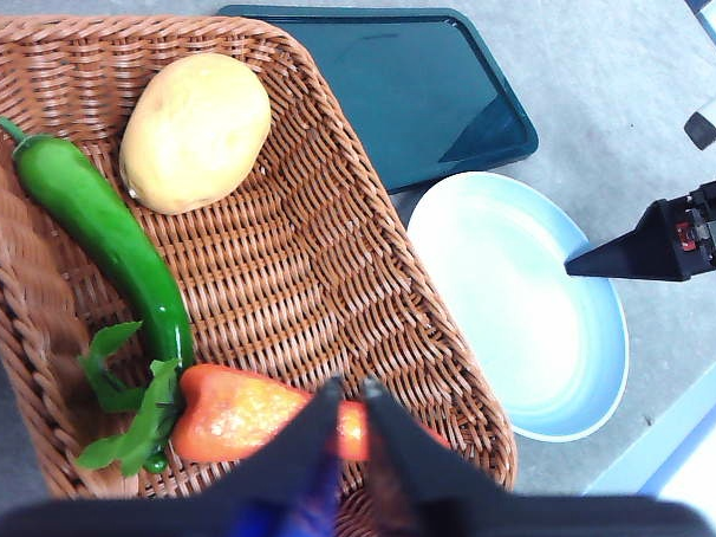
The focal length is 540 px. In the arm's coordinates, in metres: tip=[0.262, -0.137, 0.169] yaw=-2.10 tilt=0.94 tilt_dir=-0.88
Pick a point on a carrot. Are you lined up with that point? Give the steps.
Carrot: pixel (243, 414)
Where the gripper would land, going straight down: (217, 484)
Error right in the picture: about -0.004 m
Error up in the picture: about 0.017 m
Picture right, in the arm's axes = (cos(yaw), sin(yaw)) = (cos(-2.10), sin(-2.10)) = (-0.505, -0.863)
Picture up, in the arm's axes = (-sin(yaw), cos(yaw)) = (0.863, -0.505)
Move = error right * picture right + error up * picture up = -0.004 * (-0.505, -0.863) + 0.017 * (0.863, -0.505) = (0.017, -0.005) m
New position = tip + move = (0.262, -0.137) + (0.017, -0.005) = (0.279, -0.142) m
Distance to move = sqrt(0.017^2 + (-0.005)^2) = 0.018 m
Lined up (within 0.02 m)? 0.018 < 0.02, so yes
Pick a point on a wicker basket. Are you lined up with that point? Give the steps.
Wicker basket: pixel (321, 272)
Where the gripper would land, going straight down: (217, 484)
Error right in the picture: about 0.045 m
Error up in the picture: about 0.119 m
Picture right, in the arm's axes = (cos(yaw), sin(yaw)) = (cos(-2.10), sin(-2.10)) = (-0.505, -0.863)
Picture up, in the arm's axes = (-sin(yaw), cos(yaw)) = (0.863, -0.505)
Move = error right * picture right + error up * picture up = 0.045 * (-0.505, -0.863) + 0.119 * (0.863, -0.505) = (0.080, -0.099) m
New position = tip + move = (0.262, -0.137) + (0.080, -0.099) = (0.342, -0.236) m
Distance to move = sqrt(0.080^2 + (-0.099)^2) = 0.127 m
Lined up (within 0.02 m)? 0.127 >= 0.02, so no
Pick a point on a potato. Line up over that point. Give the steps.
Potato: pixel (196, 133)
Where the gripper would land, going straight down: (217, 484)
Error right in the picture: about -0.042 m
Error up in the picture: about 0.143 m
Picture right, in the arm's axes = (cos(yaw), sin(yaw)) = (cos(-2.10), sin(-2.10)) = (-0.505, -0.863)
Picture up, in the arm's axes = (-sin(yaw), cos(yaw)) = (0.863, -0.505)
Move = error right * picture right + error up * picture up = -0.042 * (-0.505, -0.863) + 0.143 * (0.863, -0.505) = (0.145, -0.036) m
New position = tip + move = (0.262, -0.137) + (0.145, -0.036) = (0.407, -0.173) m
Distance to move = sqrt(0.145^2 + (-0.036)^2) = 0.149 m
Lined up before moving (within 0.02 m)? 0.149 >= 0.02, so no
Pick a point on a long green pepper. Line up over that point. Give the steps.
Long green pepper: pixel (102, 218)
Where the gripper would land, going straight down: (217, 484)
Error right in the picture: about -0.074 m
Error up in the picture: about 0.104 m
Picture right, in the arm's axes = (cos(yaw), sin(yaw)) = (cos(-2.10), sin(-2.10)) = (-0.505, -0.863)
Picture up, in the arm's axes = (-sin(yaw), cos(yaw)) = (0.863, -0.505)
Move = error right * picture right + error up * picture up = -0.074 * (-0.505, -0.863) + 0.104 * (0.863, -0.505) = (0.127, 0.011) m
New position = tip + move = (0.262, -0.137) + (0.127, 0.011) = (0.389, -0.126) m
Distance to move = sqrt(0.127^2 + 0.011^2) = 0.127 m
Lined up before moving (within 0.02 m)? 0.127 >= 0.02, so no
